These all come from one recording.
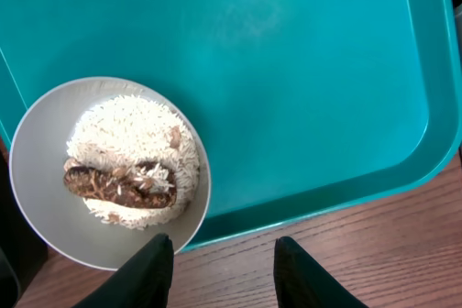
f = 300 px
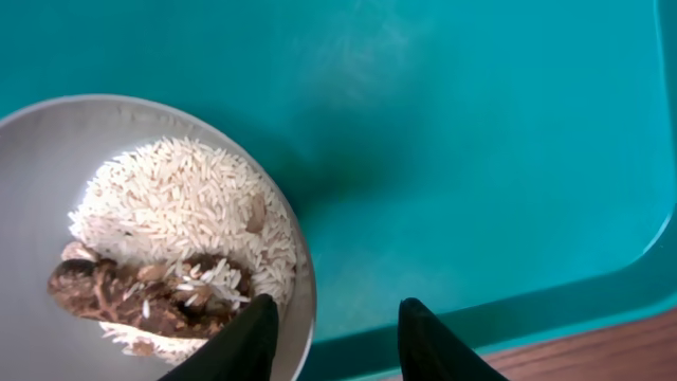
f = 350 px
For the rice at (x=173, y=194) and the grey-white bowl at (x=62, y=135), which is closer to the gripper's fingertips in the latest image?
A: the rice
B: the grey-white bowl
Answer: A: the rice
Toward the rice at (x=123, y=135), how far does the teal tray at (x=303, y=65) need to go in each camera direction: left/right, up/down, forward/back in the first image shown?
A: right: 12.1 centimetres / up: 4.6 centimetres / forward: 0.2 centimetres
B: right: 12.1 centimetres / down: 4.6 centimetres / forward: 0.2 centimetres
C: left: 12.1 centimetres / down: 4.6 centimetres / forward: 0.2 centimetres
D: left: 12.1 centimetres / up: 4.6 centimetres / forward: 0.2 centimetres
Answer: C: left: 12.1 centimetres / down: 4.6 centimetres / forward: 0.2 centimetres
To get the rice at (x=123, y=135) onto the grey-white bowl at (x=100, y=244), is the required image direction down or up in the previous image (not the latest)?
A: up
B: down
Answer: B: down
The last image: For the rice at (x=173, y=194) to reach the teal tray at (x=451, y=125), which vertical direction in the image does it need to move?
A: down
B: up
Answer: B: up
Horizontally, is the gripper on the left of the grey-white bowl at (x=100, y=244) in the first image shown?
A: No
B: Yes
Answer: A: No
